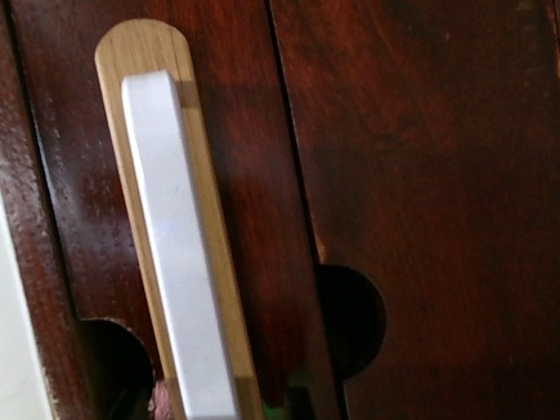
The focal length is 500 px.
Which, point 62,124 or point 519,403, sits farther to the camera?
point 519,403

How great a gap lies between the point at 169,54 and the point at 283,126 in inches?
1.61

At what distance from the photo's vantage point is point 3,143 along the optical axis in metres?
0.147

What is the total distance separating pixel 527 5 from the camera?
16.7cm

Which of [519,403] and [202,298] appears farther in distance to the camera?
[519,403]

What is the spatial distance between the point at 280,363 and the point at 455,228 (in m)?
0.073

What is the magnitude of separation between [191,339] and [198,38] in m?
0.090

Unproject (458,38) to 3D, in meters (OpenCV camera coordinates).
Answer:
(0.057, -0.055, 0.165)

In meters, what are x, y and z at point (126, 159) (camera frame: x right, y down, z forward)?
(-0.047, -0.015, 0.149)

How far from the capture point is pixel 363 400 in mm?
168

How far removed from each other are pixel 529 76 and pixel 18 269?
0.175m

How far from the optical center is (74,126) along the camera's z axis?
15.0 cm

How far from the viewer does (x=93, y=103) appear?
150mm

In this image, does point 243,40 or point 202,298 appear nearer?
point 202,298

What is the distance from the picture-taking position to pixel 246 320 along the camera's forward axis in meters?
0.159

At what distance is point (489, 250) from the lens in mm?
171

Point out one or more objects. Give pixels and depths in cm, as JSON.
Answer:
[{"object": "white bar handle", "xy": [183, 298], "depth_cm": 12.7}]

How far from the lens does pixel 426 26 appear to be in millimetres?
163
